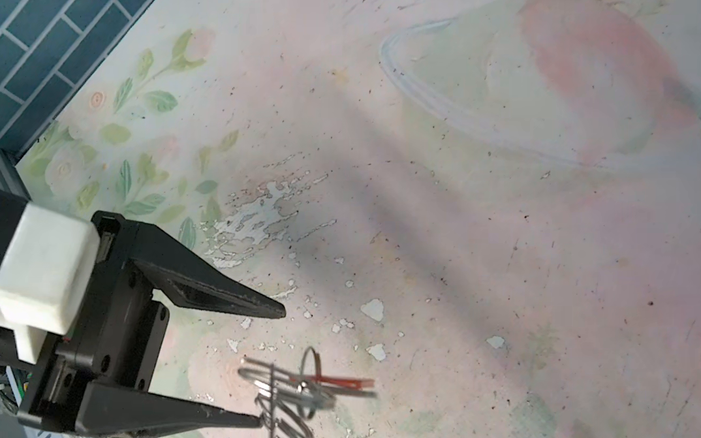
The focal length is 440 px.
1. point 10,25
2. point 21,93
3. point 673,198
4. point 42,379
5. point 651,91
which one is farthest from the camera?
point 21,93

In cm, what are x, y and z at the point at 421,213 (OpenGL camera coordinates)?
(6.1, 0.2, -42.0)

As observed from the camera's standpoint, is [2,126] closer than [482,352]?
No

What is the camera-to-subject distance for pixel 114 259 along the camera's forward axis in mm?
183

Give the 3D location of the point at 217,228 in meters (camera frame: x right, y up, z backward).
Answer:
(-0.143, -0.010, -0.460)

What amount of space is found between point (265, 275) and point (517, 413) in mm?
242

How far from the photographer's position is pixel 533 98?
1.417 ft

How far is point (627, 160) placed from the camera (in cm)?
40.1

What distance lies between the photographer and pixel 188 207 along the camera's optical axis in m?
0.476

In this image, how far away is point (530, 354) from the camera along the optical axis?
368 mm

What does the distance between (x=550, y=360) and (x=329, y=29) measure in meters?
0.368

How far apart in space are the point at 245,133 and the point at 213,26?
0.498 feet

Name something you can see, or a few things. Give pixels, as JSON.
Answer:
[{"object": "small silver rings", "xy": [287, 409]}]

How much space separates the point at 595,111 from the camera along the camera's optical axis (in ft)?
1.371

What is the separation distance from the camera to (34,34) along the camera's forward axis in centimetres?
54.4

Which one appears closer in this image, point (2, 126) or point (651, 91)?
point (651, 91)

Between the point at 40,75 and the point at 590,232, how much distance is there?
676 mm

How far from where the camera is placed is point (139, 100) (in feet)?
1.773
